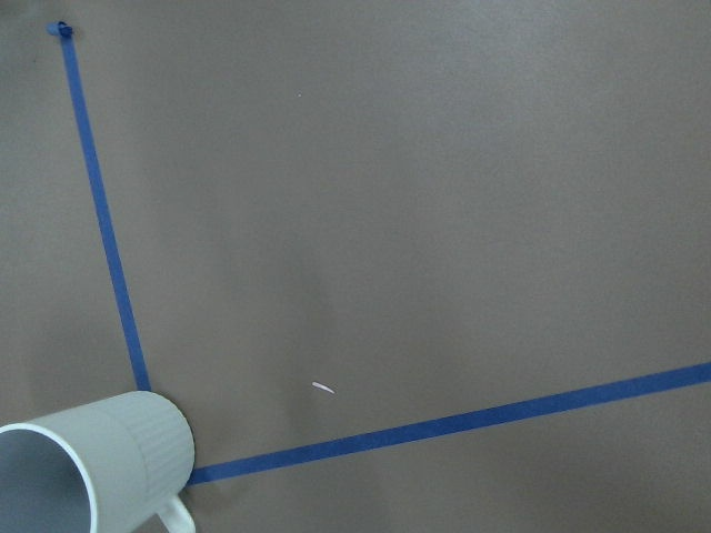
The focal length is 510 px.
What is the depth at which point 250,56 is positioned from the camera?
0.337 meters

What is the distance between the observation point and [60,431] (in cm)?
25.5

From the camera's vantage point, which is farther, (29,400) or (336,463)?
(29,400)

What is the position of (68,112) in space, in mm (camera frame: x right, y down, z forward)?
(-206, -109, 366)

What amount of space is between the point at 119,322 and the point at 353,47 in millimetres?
241

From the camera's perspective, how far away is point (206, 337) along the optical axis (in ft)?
1.112

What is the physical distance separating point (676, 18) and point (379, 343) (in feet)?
0.814

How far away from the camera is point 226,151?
339 mm

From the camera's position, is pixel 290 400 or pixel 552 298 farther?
pixel 290 400

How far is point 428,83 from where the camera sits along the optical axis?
0.311 meters

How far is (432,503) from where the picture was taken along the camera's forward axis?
0.305m

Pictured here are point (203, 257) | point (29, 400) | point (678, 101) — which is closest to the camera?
point (678, 101)

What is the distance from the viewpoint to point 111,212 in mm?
357

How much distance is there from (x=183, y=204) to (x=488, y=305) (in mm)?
208

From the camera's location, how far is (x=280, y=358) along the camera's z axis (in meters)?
0.328

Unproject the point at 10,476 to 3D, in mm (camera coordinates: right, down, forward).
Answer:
(-192, 118, 283)

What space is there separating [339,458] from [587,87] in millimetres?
264

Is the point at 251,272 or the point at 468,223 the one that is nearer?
the point at 468,223

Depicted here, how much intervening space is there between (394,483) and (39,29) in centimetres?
40.2

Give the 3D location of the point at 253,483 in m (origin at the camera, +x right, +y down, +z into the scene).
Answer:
(-0.066, 0.141, 0.330)

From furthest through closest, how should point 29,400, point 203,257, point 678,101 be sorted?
point 29,400 → point 203,257 → point 678,101

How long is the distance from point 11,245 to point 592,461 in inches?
16.25

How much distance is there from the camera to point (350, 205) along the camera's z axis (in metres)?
0.320
